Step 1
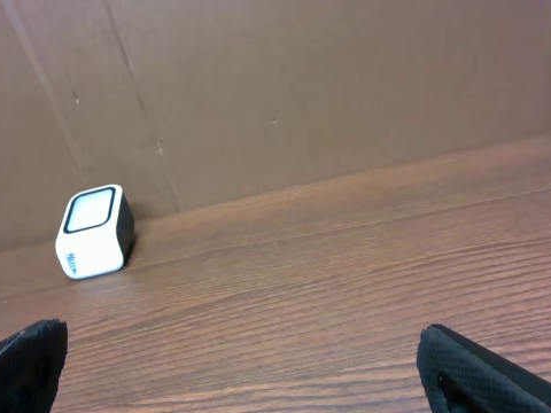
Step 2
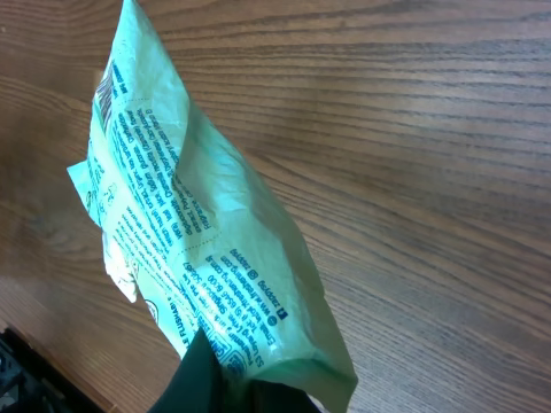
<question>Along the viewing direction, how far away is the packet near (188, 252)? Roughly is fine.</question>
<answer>3 inches or so.</answer>
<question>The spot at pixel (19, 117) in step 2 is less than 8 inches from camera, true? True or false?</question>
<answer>False.</answer>
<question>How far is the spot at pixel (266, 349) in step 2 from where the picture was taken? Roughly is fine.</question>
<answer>Maybe 3 inches.</answer>
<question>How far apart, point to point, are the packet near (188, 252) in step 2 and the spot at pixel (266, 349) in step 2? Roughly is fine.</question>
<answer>The distance is about 1 inch.</answer>
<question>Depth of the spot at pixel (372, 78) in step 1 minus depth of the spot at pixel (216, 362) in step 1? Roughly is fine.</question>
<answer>10 inches more distance.</answer>
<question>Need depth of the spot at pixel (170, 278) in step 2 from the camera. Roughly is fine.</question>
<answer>3 inches or so.</answer>
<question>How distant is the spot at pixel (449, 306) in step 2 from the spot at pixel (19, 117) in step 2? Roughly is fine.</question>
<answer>Roughly 20 inches.</answer>
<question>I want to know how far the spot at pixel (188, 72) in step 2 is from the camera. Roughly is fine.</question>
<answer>I'd estimate 12 inches.</answer>
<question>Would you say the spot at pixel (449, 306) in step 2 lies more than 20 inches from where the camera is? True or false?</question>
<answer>False.</answer>
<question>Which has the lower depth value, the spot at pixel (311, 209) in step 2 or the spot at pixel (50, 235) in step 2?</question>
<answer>It's the spot at pixel (311, 209) in step 2.</answer>
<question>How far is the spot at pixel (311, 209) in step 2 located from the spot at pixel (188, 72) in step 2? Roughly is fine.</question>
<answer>About 6 inches.</answer>
